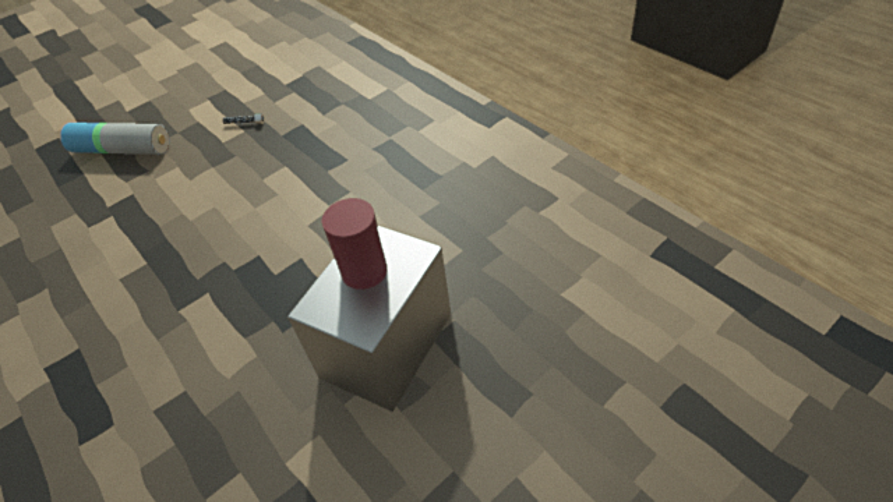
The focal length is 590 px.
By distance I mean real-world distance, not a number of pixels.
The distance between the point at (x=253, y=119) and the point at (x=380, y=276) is 23.3 cm.
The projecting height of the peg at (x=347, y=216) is 3.4 cm.
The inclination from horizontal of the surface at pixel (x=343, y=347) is 89°.
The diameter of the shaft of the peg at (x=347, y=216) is 2.1 cm.
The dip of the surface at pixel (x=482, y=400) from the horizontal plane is 0°.
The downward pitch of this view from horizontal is 49°.
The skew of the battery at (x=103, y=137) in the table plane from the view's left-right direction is 8°.
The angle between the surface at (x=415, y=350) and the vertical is 0°.
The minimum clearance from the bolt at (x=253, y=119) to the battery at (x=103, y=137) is 3.8 cm.
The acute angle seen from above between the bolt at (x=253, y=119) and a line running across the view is 2°.
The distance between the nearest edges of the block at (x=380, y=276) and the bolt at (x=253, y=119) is 18.4 cm.
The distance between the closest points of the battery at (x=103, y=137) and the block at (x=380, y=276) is 20.7 cm.
